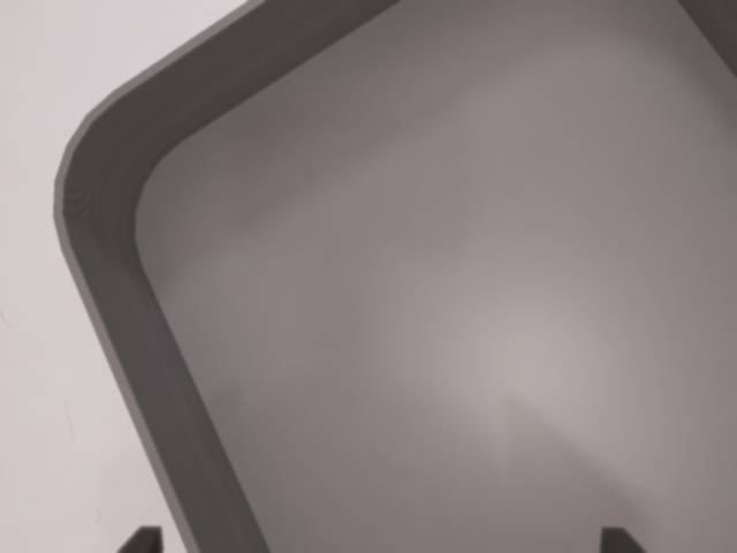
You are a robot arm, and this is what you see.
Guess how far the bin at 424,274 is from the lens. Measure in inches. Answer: 10.3 in.
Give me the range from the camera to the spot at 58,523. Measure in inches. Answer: 11.3 in.
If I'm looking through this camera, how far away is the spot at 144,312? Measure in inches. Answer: 10.7 in.
